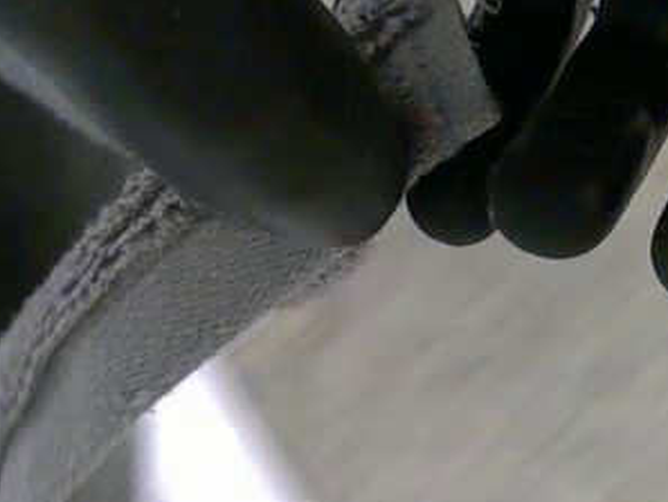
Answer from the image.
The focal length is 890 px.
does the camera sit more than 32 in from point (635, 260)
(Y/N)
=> N
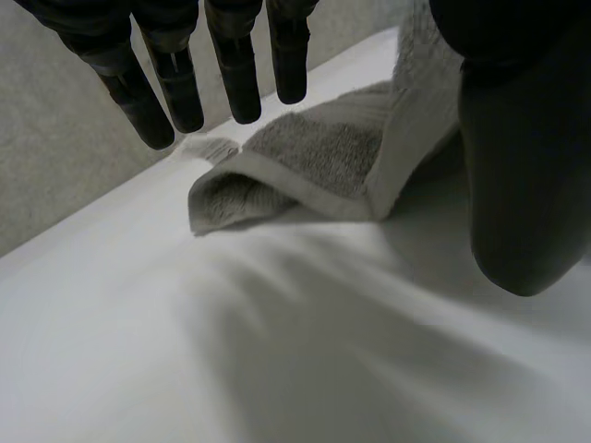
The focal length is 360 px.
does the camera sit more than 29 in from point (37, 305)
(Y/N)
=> N
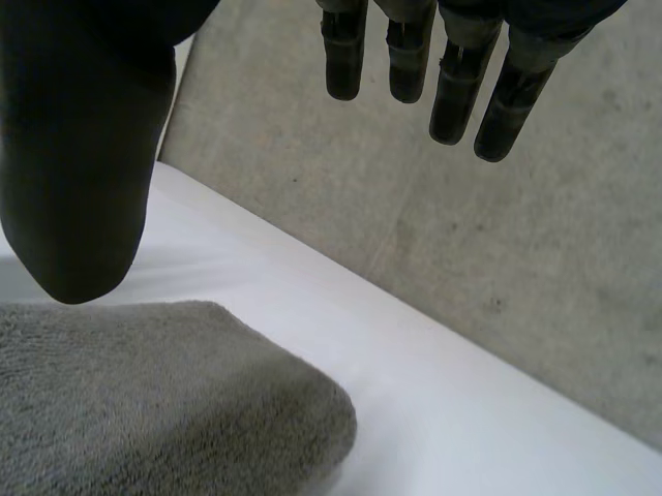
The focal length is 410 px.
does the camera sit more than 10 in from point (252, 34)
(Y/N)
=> Y
